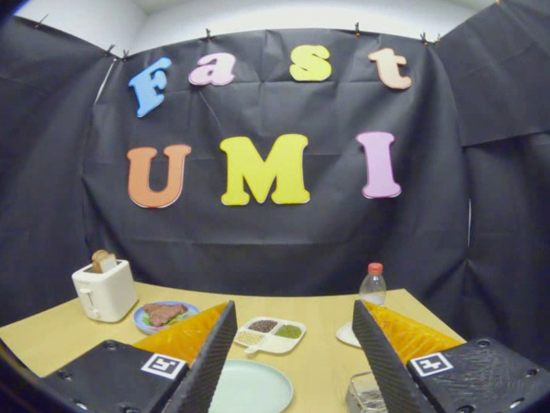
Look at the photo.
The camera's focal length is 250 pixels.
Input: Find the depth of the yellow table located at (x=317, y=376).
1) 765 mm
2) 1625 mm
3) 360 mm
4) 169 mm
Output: 3
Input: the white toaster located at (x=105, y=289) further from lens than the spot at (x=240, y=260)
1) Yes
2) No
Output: 2
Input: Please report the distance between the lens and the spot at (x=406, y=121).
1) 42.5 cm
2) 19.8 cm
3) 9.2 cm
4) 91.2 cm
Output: 4
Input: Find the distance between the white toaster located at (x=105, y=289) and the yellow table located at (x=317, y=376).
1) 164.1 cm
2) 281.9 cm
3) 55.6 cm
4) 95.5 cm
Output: 3
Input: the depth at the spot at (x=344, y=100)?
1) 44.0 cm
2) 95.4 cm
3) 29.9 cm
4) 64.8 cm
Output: 2
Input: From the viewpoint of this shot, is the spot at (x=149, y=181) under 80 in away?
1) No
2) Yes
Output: 2
